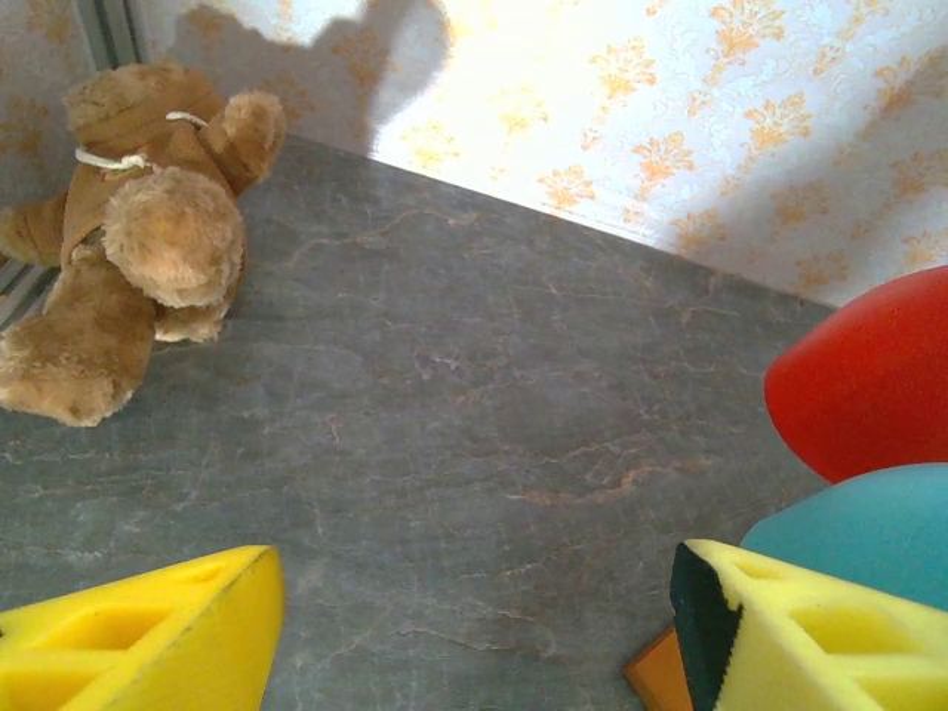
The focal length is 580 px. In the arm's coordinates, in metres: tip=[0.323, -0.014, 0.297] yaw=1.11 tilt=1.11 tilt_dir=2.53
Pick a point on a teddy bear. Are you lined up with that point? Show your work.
Teddy bear: at (142, 236)
Where the gripper would land, going straight down: below the image
Gap right in the image ~ -0.125 m
Gap up in the image ~ 0.177 m
Image right, in the arm's axes = (cos(yaw), sin(yaw)) = (cos(1.11), sin(1.11)) = (0.445, 0.896)
Image up, in the arm's axes = (-sin(yaw), cos(yaw)) = (-0.896, 0.445)
Move = gap right * image right + gap up * image up = -0.125 * (0.445, 0.896) + 0.177 * (-0.896, 0.445) = (-0.214, -0.033) m
New position = tip + move = (0.323, -0.014) + (-0.214, -0.033) = (0.109, -0.047) m
Distance to move = sqrt((-0.214)**2 + (-0.033)**2) = 0.217 m
Lined up (within 0.02 m)? 0.217 >= 0.02, so no
